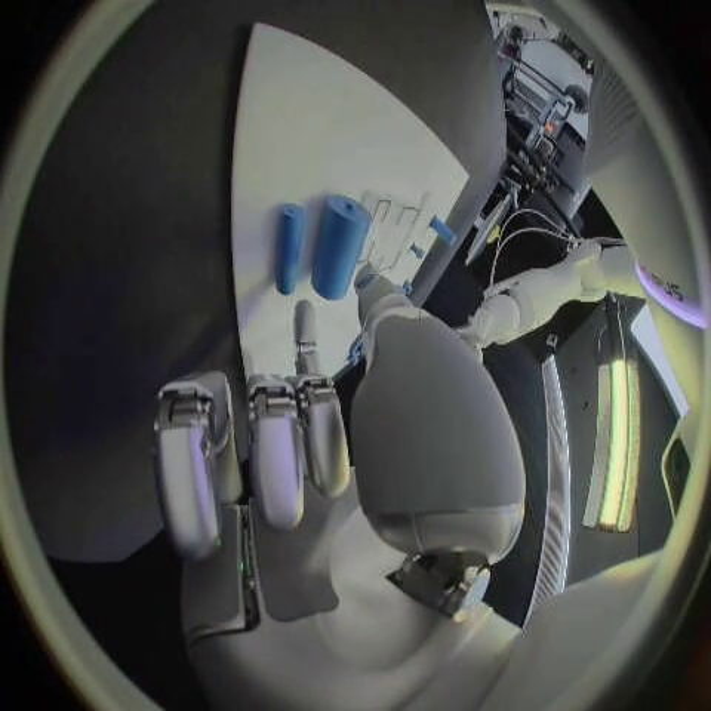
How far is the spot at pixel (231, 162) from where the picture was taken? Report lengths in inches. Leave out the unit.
2.6

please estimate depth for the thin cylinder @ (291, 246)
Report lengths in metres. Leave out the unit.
0.108

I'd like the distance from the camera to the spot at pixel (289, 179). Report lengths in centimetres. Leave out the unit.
9.4

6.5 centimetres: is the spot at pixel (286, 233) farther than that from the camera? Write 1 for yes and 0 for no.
1

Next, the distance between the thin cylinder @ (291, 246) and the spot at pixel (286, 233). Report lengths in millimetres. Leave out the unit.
8

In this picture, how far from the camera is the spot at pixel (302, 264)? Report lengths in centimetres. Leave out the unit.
14.9

